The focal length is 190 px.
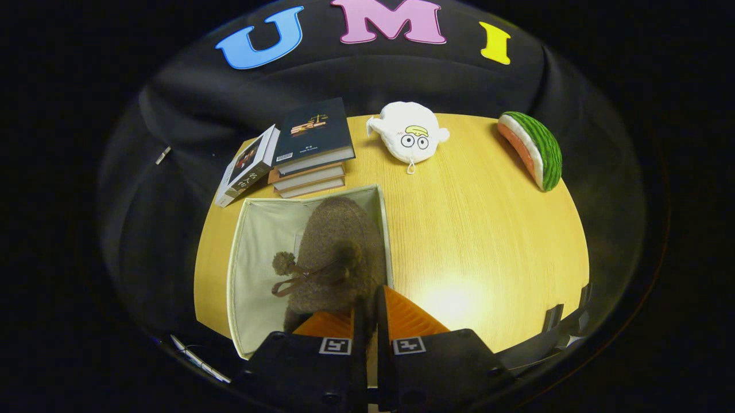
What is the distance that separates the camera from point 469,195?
386 mm

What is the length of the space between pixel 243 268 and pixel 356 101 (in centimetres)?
69.2

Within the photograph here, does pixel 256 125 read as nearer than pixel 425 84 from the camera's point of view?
No

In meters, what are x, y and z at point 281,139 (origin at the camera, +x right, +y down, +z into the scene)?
(-0.209, -0.196, 0.364)

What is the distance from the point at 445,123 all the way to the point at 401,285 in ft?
1.88

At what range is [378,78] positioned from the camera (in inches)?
19.30

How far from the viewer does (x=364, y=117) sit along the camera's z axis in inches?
22.40

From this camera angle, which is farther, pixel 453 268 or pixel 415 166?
pixel 415 166

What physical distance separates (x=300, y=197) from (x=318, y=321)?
15.06 inches

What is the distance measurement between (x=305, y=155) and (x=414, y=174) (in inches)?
9.82

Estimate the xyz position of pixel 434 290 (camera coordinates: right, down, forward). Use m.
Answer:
(0.113, 0.158, 0.301)

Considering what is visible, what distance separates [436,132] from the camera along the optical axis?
387 millimetres

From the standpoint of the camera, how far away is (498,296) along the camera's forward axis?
27.1 centimetres

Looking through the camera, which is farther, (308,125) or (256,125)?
(256,125)

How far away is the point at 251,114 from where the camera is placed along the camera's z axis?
0.52 m

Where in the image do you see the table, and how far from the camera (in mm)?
[488, 241], 329 mm

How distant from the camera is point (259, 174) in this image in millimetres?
371

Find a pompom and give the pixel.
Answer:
(283, 263)

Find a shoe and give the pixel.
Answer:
(339,247)

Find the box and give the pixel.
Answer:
[252,270]

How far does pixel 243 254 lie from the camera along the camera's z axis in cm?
20.9
